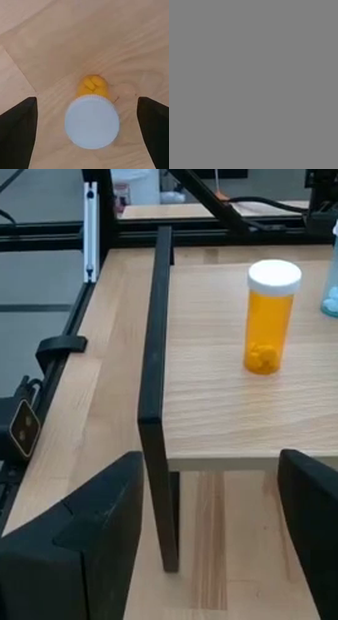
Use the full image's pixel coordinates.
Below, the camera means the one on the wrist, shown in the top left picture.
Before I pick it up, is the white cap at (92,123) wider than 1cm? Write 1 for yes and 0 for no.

1

